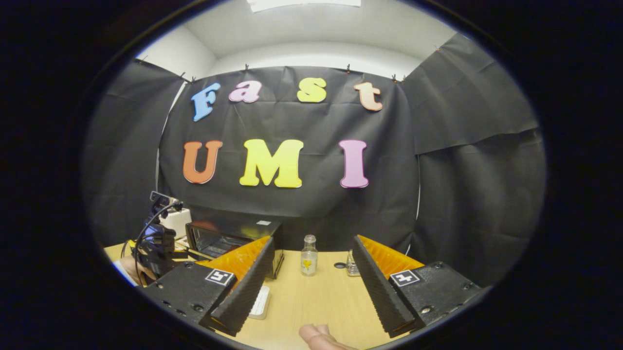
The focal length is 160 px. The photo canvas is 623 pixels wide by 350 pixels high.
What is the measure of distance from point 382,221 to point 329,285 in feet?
1.75

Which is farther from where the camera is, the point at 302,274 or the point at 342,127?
the point at 342,127

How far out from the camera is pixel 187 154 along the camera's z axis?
2.471 ft

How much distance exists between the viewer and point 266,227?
1.894 feet

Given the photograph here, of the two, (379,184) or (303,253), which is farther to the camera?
(379,184)

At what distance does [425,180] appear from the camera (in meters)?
0.76

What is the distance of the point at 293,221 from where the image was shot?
2.624 ft

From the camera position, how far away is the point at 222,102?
825 mm

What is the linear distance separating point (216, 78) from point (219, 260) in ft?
4.67

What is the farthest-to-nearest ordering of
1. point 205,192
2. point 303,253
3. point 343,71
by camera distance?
point 343,71
point 205,192
point 303,253

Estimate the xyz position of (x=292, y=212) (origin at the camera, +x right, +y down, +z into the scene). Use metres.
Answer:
(-0.106, 0.206, 0.806)

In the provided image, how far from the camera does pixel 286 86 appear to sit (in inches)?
35.02

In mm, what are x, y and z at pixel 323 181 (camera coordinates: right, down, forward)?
(58, 22, 827)

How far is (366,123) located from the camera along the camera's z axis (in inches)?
34.41

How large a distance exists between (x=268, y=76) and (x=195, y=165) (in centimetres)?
86.5

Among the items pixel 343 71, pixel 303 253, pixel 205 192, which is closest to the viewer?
pixel 303 253

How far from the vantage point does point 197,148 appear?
77.3 cm

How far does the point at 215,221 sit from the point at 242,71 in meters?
1.21

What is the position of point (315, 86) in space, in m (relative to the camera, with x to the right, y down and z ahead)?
(0.019, -0.708, 0.900)

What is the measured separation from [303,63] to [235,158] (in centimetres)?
99.7

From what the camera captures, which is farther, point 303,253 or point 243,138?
point 243,138

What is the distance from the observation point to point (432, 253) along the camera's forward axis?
58.2cm

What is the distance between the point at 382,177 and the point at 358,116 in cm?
44.4
